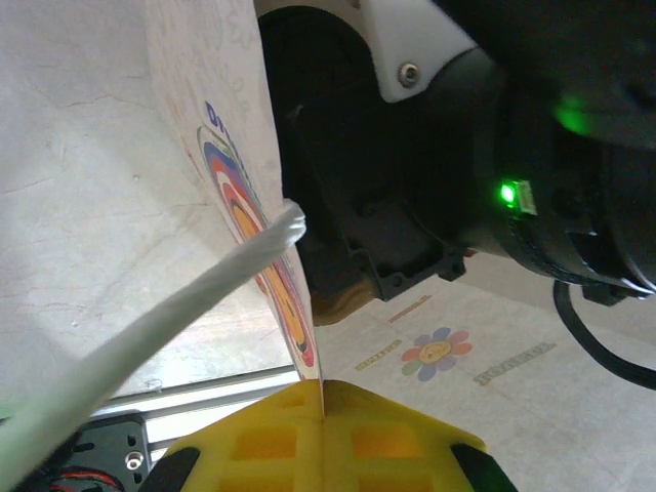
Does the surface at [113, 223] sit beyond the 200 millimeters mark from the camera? Yes.
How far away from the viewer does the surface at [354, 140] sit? Approximately 108 millimeters.
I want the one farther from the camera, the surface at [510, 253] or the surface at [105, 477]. the surface at [105, 477]
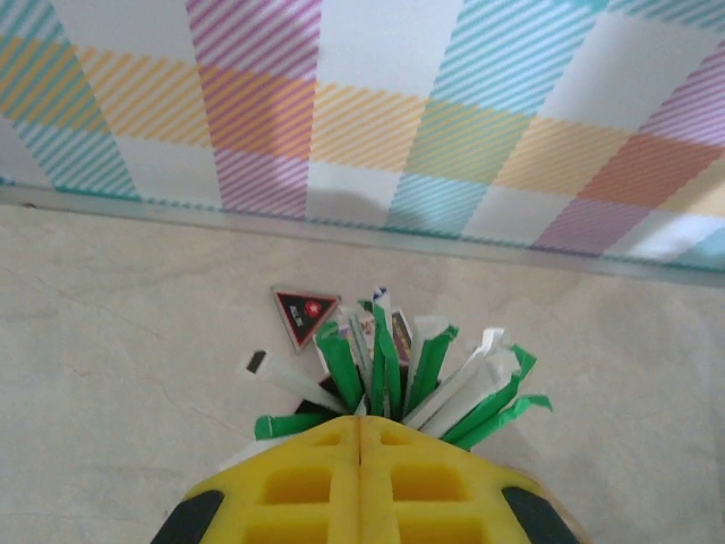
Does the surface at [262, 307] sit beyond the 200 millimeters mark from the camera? Yes.
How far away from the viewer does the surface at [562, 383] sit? Approximately 431 millimeters.
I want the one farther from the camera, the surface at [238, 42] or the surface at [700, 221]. the surface at [700, 221]
